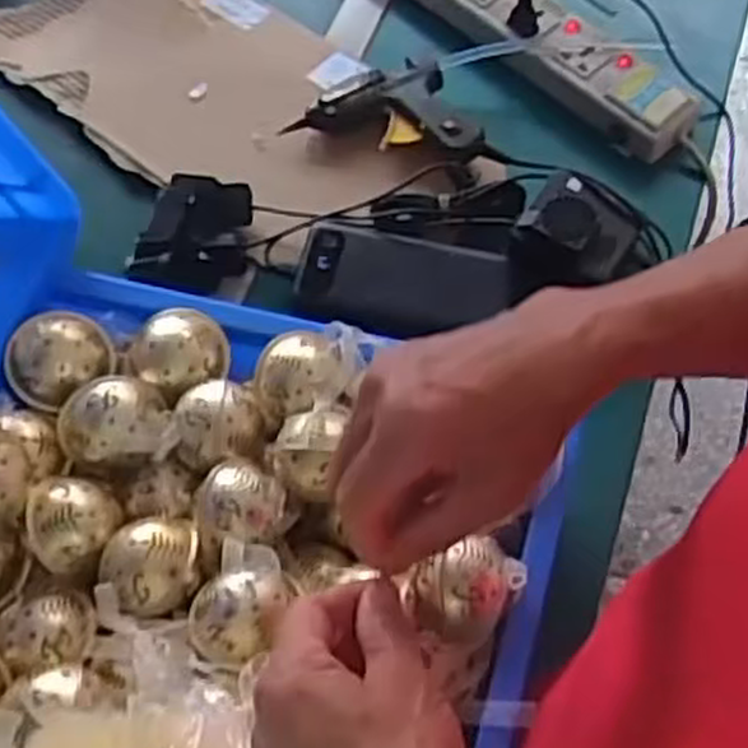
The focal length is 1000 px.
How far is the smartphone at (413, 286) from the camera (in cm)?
70.6
